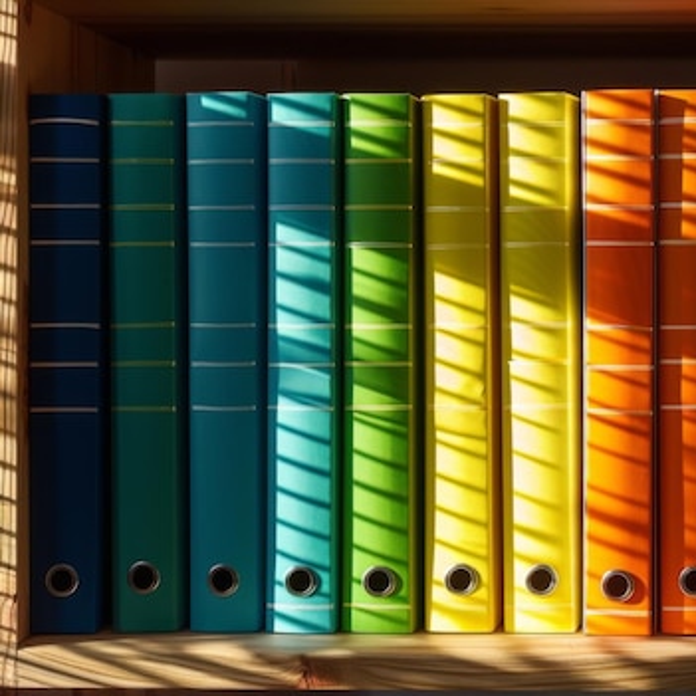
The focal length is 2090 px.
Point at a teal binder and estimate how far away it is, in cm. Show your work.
Pixel: (149, 363)
Edge pixels: (145, 94), (149, 629)
Size in the image = √((149 − 145)² + (629 − 94)²) = 535 px
Actual size ≈ 32.0 cm
Depth = focal length × actual size ÷ size in the image = 2090 × 32.0 ÷ 535 = 125.0 cm
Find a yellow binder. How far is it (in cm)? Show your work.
Pixel: (463, 363)
Edge pixels: (459, 98), (463, 629)
Size in the image = √((463 − 459)² + (629 − 98)²) = 531 px
Actual size ≈ 31.5 cm
Depth = focal length × actual size ÷ size in the image = 2090 × 31.5 ÷ 531 = 124.0 cm
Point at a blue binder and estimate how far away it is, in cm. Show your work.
Pixel: (68, 365)
Edge pixels: (68, 96), (68, 631)
Size in the image = 631 − 96 = 535 px
Actual size ≈ 31.9 cm
Depth = focal length × actual size ÷ size in the image = 2090 × 31.9 ÷ 535 = 124.6 cm
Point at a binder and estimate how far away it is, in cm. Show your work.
Pixel: (617, 359)
Edge pixels: (617, 90), (621, 633)
Size in the image = √((621 − 617)² + (633 − 90)²) = 543 px
Actual size ≈ 32.0 cm
Depth = focal length × actual size ÷ size in the image = 2090 × 32.0 ÷ 543 = 123.2 cm
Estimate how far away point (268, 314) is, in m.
1.248
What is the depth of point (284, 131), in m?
1.238
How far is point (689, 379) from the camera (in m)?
1.234
